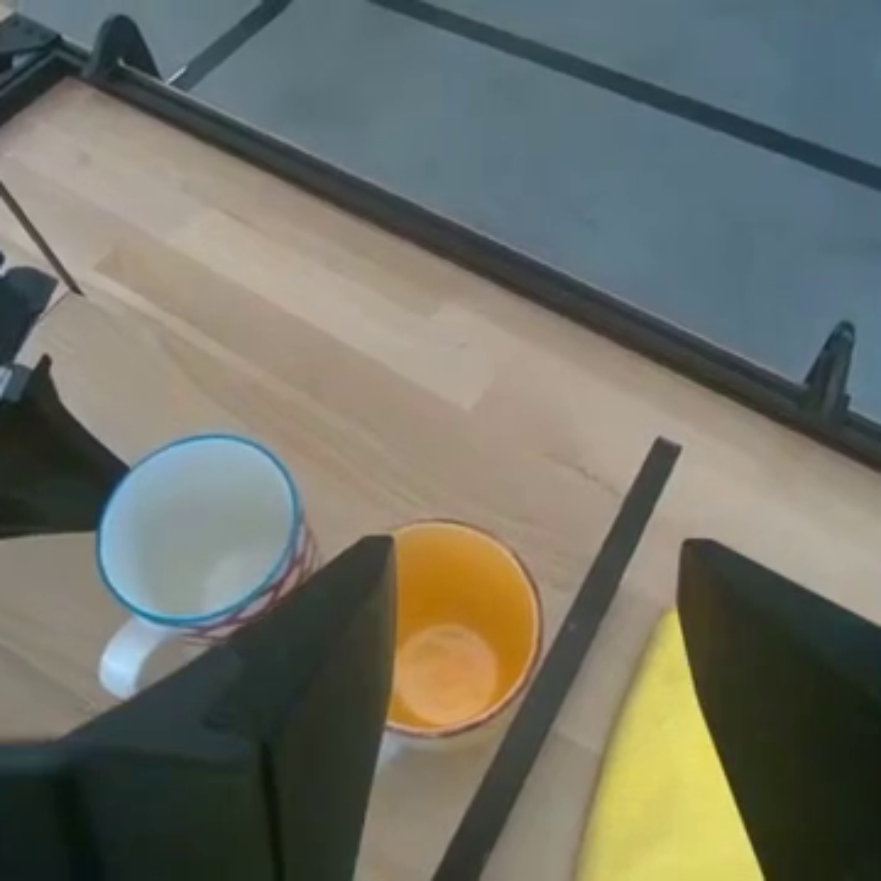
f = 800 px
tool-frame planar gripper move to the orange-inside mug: Left by 1.7 cm, down by 14.4 cm.
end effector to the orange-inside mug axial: 22.7 cm.
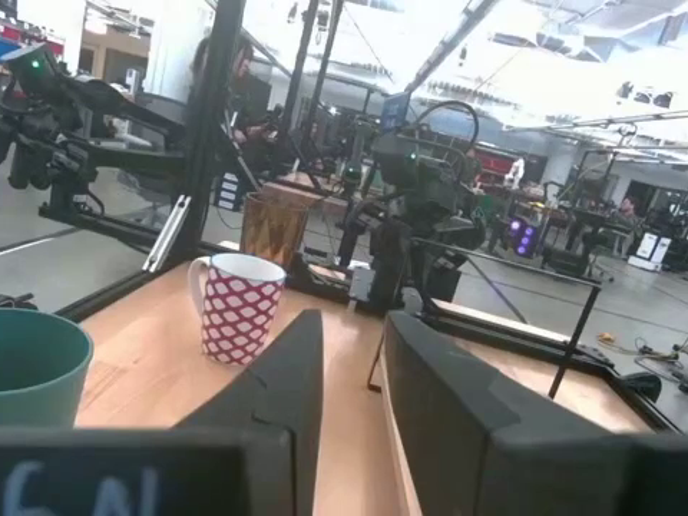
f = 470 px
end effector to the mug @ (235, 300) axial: 34.1 cm.
